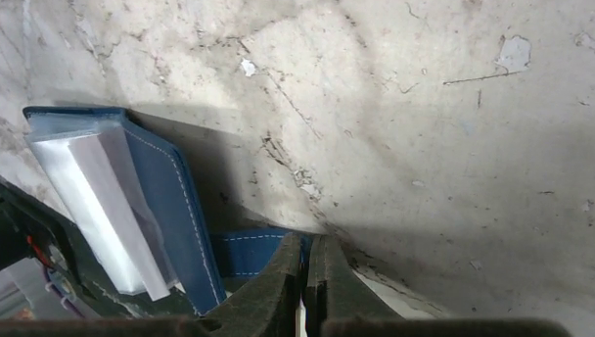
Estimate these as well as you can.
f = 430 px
Compare the depth of the short blue strap at <251, 251> and the surface at <542, 97>. Which is farther?
A. the short blue strap at <251, 251>
B. the surface at <542, 97>

A.

Compare the depth of the surface at <554, 189> and the surface at <449, 301>. Which is farther?
A. the surface at <449, 301>
B. the surface at <554, 189>

A.

Compare the depth of the surface at <479, 227> and the surface at <469, 1>. Which is farther?
A. the surface at <479, 227>
B. the surface at <469, 1>

A.

Compare the depth of the surface at <315, 262> and the surface at <332, 309>. Which is farther?
A. the surface at <315, 262>
B. the surface at <332, 309>

A.

I need the actual distance from the short blue strap at <251, 251> to the surface at <542, 97>, not the on-screen one.
A. 23.1 cm
B. 12.9 cm

B.

